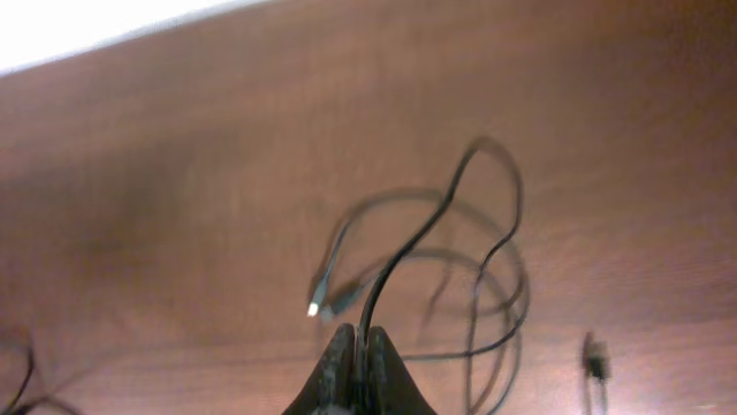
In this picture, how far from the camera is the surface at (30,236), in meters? Looks like 0.440m.
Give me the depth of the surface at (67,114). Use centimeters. Somewhere near 46.6cm.
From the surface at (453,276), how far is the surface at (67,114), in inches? About 19.9in, straight-line.
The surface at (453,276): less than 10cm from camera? No.
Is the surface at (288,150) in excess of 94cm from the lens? No.
